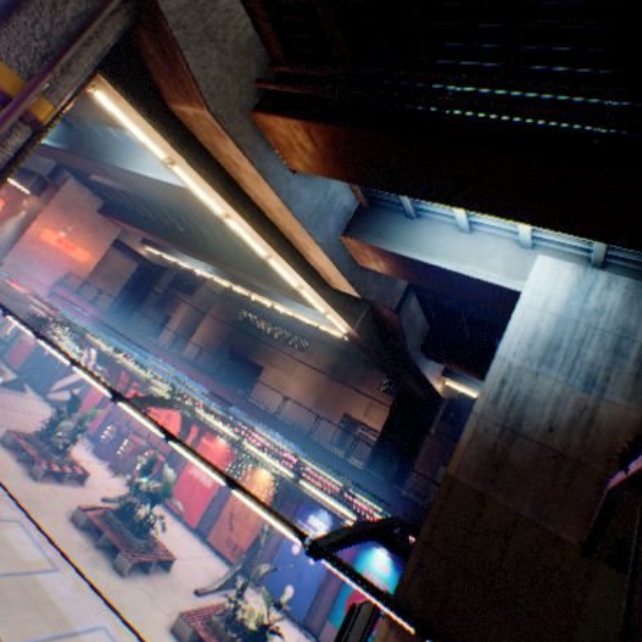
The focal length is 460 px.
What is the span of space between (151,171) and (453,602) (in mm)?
19096

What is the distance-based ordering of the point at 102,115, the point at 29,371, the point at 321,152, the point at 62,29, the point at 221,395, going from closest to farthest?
1. the point at 62,29
2. the point at 321,152
3. the point at 102,115
4. the point at 221,395
5. the point at 29,371

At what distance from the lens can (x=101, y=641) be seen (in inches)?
602

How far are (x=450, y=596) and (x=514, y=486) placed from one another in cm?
259

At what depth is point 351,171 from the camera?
10301 millimetres

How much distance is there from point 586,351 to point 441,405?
23.4 m

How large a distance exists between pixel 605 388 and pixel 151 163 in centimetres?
1946

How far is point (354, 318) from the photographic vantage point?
20.3 meters

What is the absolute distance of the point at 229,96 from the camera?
9.50 metres

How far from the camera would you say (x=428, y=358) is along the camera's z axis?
84.0 feet

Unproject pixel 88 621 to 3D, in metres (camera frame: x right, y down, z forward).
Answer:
(-7.07, 9.11, 15.81)

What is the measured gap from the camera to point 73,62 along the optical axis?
7582 mm

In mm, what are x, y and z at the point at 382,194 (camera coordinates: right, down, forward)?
(1979, -4014, 14037)

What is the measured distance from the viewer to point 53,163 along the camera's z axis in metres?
36.9

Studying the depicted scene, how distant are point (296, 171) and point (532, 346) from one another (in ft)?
24.5

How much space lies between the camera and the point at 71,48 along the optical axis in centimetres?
726

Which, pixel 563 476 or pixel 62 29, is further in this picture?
pixel 563 476

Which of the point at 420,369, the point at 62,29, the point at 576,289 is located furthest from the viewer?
the point at 420,369

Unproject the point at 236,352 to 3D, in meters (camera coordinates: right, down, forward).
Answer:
(-10.25, 3.62, 58.53)

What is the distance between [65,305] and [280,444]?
643 inches

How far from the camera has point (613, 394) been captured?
9887mm

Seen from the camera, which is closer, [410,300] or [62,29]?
[62,29]

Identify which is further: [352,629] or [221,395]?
[221,395]
